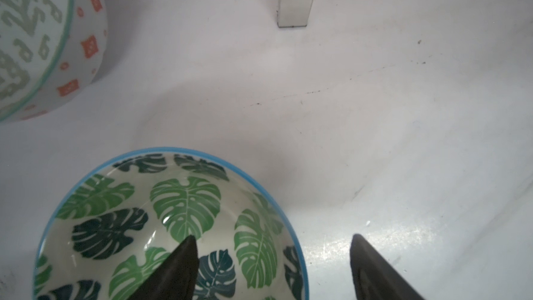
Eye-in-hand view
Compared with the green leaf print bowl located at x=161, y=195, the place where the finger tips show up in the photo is lower.
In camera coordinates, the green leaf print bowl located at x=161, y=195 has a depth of 0.127 m.
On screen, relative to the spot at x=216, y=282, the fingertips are higher.
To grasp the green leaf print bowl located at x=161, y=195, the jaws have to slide left.
